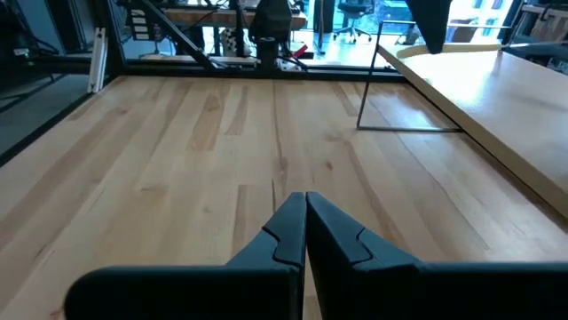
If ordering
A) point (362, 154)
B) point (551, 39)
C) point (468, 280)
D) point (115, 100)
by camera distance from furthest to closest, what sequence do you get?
1. point (551, 39)
2. point (115, 100)
3. point (362, 154)
4. point (468, 280)

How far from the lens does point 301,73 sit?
2.366ft

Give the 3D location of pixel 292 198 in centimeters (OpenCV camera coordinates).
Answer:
(0.4, 1.4, 10.1)

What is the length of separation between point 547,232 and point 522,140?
0.681 feet

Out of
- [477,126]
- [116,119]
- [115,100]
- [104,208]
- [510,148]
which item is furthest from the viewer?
[115,100]

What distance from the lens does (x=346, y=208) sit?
350mm

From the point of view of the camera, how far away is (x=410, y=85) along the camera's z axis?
731mm

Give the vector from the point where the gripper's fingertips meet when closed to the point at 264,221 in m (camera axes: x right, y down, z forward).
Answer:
(-0.030, 0.052, 0.216)

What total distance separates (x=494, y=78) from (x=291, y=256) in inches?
14.56

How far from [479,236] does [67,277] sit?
420 millimetres

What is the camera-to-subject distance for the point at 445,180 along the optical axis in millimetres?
408

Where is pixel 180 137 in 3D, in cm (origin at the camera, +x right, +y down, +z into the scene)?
(-16.4, -3.4, 46.9)

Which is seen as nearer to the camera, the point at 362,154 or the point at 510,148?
the point at 510,148

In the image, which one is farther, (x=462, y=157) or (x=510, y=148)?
(x=462, y=157)

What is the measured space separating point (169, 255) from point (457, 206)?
1.120ft

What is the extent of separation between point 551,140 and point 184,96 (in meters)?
0.580

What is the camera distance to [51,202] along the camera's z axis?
1.096ft

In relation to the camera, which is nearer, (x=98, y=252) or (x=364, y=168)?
(x=98, y=252)

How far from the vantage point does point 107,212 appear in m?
0.324

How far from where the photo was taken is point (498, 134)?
0.695ft

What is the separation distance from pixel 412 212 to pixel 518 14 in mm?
4102

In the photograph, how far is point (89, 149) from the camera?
427 millimetres

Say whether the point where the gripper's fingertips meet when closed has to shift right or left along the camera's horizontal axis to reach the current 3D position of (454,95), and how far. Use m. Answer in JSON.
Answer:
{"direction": "right", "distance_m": 0.155}

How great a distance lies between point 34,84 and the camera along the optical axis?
623 mm

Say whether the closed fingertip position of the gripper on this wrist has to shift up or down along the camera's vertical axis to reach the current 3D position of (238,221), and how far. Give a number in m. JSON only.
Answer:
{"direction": "down", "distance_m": 0.052}

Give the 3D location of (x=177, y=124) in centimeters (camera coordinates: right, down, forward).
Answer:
(-18.2, -5.8, 50.3)

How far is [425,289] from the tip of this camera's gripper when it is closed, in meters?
0.073
